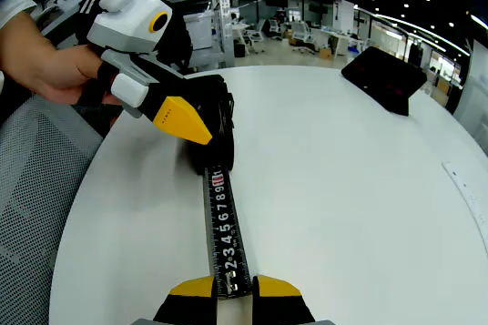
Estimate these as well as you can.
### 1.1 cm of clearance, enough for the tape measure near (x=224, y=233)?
No.

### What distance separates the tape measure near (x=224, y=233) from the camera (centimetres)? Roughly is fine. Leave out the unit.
13

